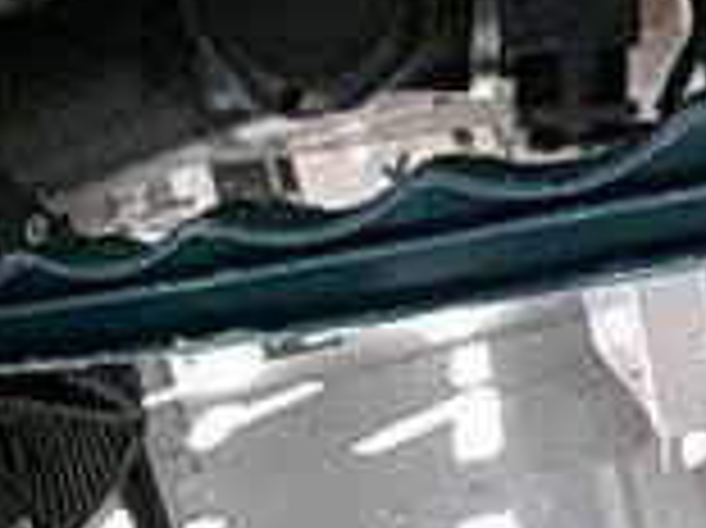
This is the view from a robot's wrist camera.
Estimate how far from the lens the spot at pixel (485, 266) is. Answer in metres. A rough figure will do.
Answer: 0.12
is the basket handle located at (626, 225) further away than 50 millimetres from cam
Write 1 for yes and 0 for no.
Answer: 1
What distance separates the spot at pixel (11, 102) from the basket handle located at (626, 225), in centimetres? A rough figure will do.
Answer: 30
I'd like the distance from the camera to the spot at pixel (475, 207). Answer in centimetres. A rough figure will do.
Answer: 12
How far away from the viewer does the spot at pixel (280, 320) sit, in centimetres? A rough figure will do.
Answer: 12
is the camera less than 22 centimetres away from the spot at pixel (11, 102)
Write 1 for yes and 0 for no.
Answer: 0
